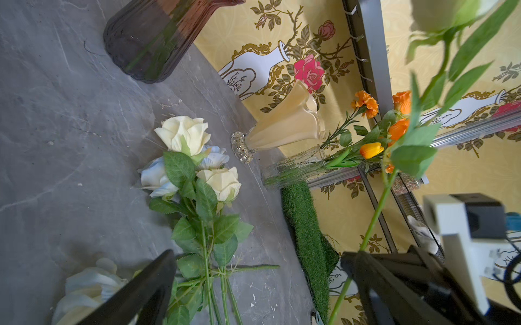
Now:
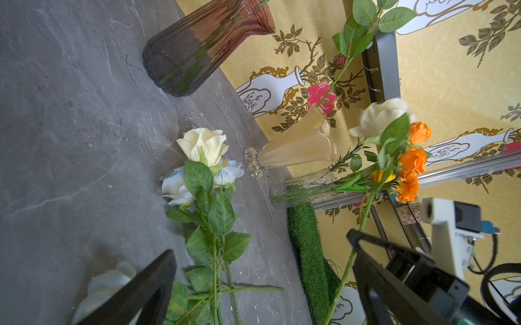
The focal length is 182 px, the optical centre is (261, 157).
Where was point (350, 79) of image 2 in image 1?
[337, 50]
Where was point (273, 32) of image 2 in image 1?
[244, 2]
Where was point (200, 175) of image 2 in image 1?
[181, 165]
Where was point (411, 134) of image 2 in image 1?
[400, 104]
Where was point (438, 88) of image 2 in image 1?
[428, 53]
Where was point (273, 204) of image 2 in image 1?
[266, 186]
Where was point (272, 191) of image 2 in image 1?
[264, 174]
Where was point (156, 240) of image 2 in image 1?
[139, 234]
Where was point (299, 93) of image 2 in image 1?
[285, 70]
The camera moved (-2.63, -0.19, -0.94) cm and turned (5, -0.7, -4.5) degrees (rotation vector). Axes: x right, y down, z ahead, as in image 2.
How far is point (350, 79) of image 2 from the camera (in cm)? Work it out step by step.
Same point in image 1: (337, 50)
Lens distortion: small, but non-square pixels can throw off triangulation
Depth ≈ 58.6 cm
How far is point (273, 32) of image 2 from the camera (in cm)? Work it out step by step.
Same point in image 1: (244, 2)
Lens distortion: small, but non-square pixels can throw off triangulation
Depth ≈ 27.6 cm
